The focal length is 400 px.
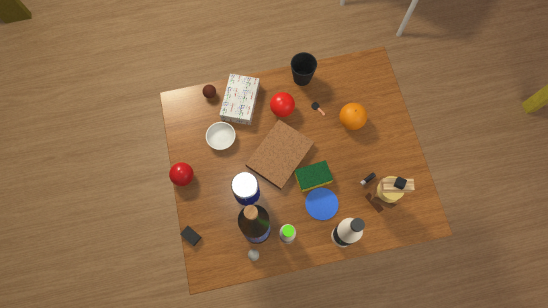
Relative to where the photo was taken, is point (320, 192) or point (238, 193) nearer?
point (238, 193)

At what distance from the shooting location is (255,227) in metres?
0.91

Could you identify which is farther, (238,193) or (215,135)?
(215,135)

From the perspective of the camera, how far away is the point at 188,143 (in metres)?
1.21

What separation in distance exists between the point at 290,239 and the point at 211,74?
4.702 ft

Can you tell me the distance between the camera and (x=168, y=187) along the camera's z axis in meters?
2.03

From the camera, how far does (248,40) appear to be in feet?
7.56

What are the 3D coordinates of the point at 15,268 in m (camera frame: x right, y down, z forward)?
(-1.255, 0.558, 1.908)

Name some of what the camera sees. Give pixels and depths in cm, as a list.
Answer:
- block (400,183): 95.3 cm
- bowl (220,135): 121.1 cm
- ball (209,91): 121.8 cm

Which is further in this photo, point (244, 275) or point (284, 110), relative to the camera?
point (284, 110)

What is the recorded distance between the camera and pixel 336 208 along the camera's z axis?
1.14 metres

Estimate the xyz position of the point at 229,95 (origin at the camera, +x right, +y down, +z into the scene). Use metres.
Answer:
(-0.136, -0.178, 1.213)

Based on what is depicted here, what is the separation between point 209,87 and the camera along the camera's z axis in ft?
4.00

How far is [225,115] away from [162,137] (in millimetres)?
1028

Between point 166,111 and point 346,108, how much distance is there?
0.55 meters

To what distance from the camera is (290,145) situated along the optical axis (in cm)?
118.0

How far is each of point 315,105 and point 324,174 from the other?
235 millimetres

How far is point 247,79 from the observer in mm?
1230
